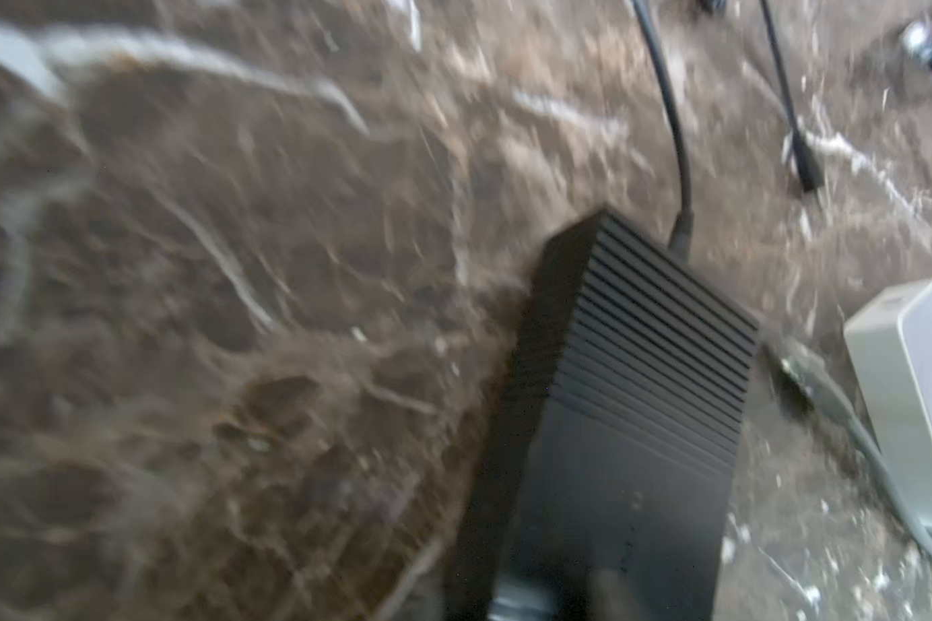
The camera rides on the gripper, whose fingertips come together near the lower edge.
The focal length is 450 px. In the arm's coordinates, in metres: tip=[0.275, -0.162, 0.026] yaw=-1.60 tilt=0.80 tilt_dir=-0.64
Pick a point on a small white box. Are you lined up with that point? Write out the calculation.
Small white box: at (904, 337)
Where the gripper would land if lowered straight down: (510, 606)
Error right in the image ≈ 0.205 m
Error up in the image ≈ 0.070 m
Image right, in the arm's axes = (cos(yaw), sin(yaw)) = (cos(-1.60), sin(-1.60)) = (-0.029, -1.000)
Image up, in the arm's axes = (-sin(yaw), cos(yaw)) = (1.000, -0.029)
Move = error right × image right + error up × image up = 0.205 × (-0.029, -1.000) + 0.070 × (1.000, -0.029) = (0.064, -0.207) m
New position = tip + move = (0.275, -0.162) + (0.064, -0.207) = (0.339, -0.369) m
Distance to move = √(0.064² + (-0.207)²) = 0.217 m
Lined up (within 0.02 m)? 0.217 ≥ 0.02, so no
